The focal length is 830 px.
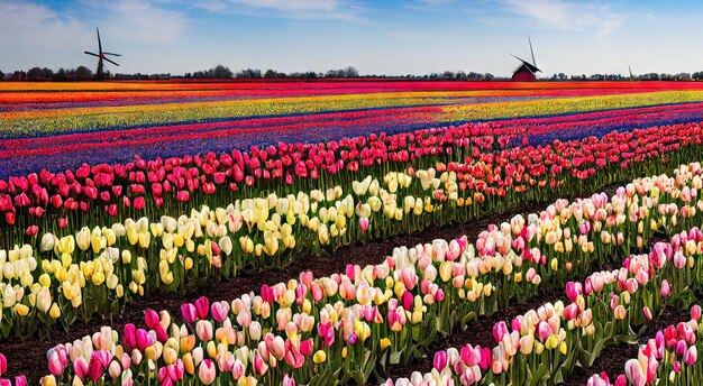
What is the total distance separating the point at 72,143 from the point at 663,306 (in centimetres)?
1602

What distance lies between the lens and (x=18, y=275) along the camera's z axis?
586 cm

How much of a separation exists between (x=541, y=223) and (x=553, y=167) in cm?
413

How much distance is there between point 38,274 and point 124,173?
3.44 metres

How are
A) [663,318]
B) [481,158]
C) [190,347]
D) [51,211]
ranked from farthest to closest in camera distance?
[481,158], [51,211], [663,318], [190,347]

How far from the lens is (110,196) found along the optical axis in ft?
32.1

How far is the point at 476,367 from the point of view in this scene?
3895 millimetres

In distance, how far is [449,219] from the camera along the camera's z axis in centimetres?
977

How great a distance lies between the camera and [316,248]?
317 inches

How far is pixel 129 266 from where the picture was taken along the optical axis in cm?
674

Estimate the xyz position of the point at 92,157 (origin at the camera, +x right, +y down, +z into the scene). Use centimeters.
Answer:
(-482, -66, 1538)

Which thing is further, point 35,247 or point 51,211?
point 51,211

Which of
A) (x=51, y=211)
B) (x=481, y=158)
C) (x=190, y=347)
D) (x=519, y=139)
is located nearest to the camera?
(x=190, y=347)

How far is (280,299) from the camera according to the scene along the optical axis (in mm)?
4789

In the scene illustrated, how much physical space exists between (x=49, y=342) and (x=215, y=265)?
155 cm

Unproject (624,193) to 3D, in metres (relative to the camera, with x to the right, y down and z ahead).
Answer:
(2.81, 0.01, 8.48)

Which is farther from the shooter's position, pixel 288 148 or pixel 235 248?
pixel 288 148

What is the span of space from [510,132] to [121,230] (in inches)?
429

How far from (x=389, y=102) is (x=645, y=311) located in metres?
30.8

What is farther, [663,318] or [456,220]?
[456,220]

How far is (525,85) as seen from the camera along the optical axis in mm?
54250

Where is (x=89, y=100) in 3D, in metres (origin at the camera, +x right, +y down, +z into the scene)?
(-11.15, -3.94, 35.12)

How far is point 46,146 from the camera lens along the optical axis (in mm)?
18453
